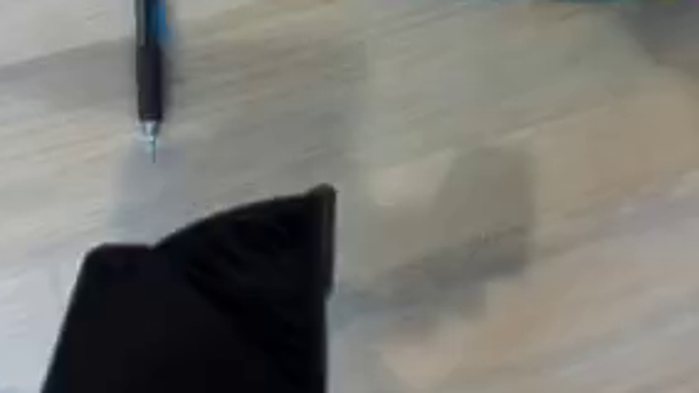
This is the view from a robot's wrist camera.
Depth reading at point (112, 139)? (Unit: cm) Write numbers in words. forty-one centimetres
Has point (216, 80) got more than 90 centimetres of space between it and the camera? True or false? false
How far off is point (87, 181) from whoever took this picture? (Unit: cm) Write numbers in words. forty centimetres
